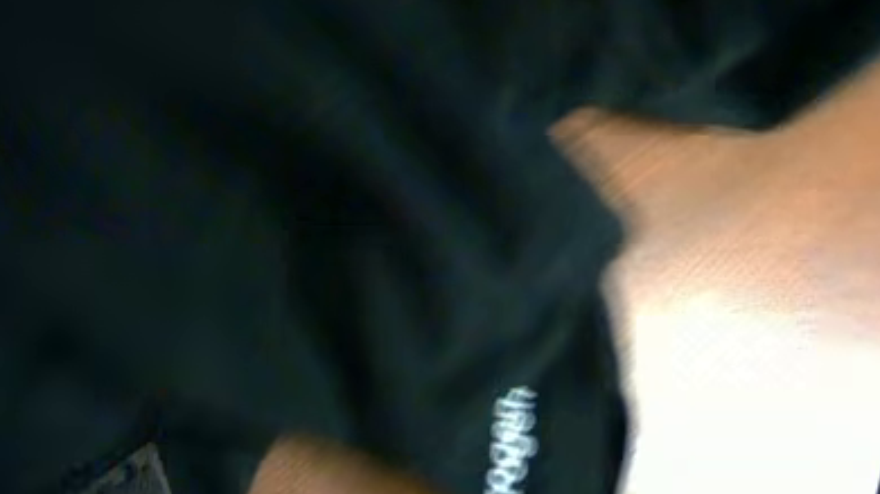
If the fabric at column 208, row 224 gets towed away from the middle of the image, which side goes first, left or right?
left

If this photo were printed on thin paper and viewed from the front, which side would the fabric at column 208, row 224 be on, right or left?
left

